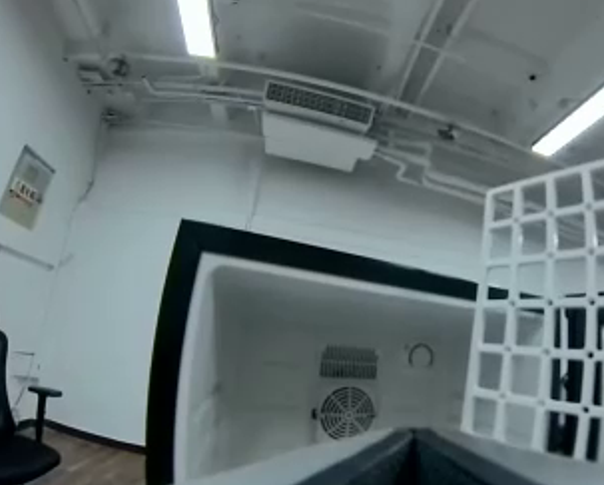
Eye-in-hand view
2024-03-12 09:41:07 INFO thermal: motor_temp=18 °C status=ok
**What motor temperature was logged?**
18 °C

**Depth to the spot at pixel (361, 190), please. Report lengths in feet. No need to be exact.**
10ft.

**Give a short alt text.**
White-walled room with a white grid and a chair

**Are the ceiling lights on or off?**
The ceiling lights are on.

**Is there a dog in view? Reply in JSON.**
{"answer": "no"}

